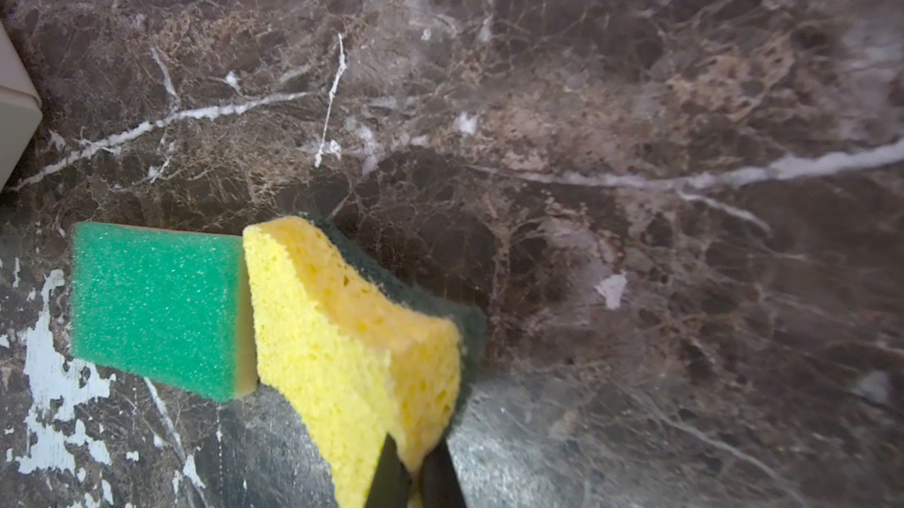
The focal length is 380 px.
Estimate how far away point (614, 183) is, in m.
0.129
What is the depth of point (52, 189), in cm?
25.1
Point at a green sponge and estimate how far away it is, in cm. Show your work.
Location: (153, 304)
Edges: (158, 382), (173, 230)
Apparent size = √((173 − 158)² + (382 − 230)²) = 153 px
True size ≈ 6.8 cm
Distance from the camera = focal length × true size ÷ apparent size = 380 × 6.8 ÷ 153 = 16.9 cm
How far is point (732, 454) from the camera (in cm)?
11.7
